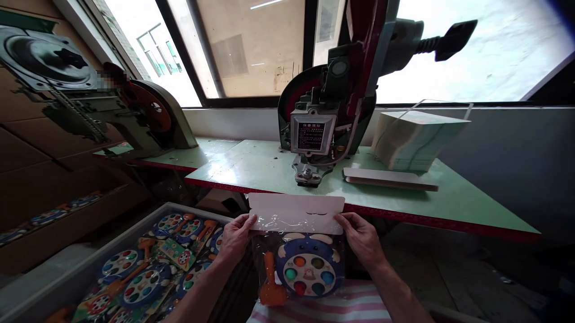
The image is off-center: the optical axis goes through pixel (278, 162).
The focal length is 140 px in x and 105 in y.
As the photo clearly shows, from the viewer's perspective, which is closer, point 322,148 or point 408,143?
point 322,148

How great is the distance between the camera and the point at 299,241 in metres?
0.346

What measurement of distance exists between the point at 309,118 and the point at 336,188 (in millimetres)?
325

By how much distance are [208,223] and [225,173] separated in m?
0.468

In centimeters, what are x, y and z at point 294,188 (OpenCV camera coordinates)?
(5.7, 11.9, 49.6)

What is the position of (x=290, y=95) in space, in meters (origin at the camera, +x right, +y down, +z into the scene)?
(0.053, -0.383, 0.604)

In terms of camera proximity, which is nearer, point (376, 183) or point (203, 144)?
point (376, 183)

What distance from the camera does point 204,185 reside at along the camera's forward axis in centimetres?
56.7

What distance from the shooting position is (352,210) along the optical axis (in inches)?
16.62

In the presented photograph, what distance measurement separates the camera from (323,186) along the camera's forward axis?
49.4 centimetres

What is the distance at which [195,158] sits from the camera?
2.923ft

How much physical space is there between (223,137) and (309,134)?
1.015 metres

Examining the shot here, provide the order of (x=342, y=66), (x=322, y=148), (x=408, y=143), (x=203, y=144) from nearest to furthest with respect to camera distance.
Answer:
(x=342, y=66)
(x=322, y=148)
(x=408, y=143)
(x=203, y=144)

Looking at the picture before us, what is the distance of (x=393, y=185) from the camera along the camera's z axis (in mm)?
431

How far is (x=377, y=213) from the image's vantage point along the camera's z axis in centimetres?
40.3

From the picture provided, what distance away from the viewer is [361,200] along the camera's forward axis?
0.424m

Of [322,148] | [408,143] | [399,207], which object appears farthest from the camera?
[408,143]

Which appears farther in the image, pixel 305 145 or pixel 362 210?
pixel 362 210

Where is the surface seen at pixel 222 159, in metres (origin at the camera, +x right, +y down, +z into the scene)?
(-0.286, -0.022, 0.723)

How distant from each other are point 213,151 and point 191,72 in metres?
0.746

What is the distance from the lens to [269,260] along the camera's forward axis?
13.48 inches

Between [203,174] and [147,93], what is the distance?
2.407 feet

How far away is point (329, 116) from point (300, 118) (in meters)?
0.061
